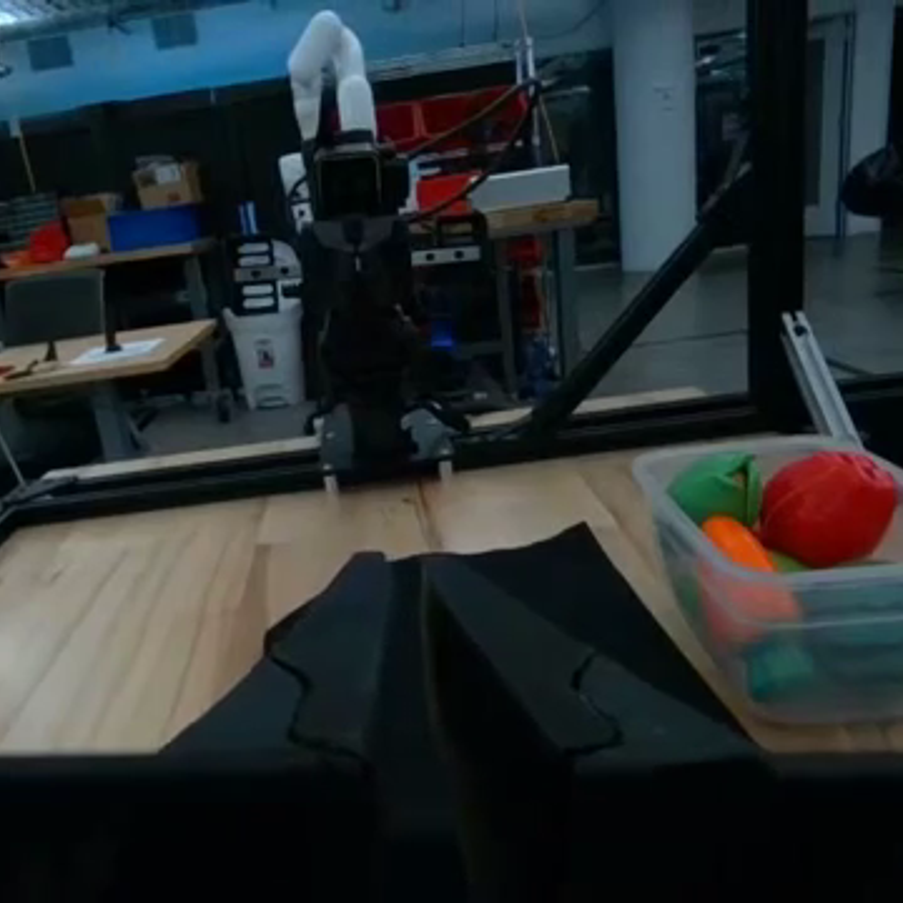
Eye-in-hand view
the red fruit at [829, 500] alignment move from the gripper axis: Right by 23.6 cm, down by 10.2 cm.
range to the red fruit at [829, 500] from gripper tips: 37.8 cm.
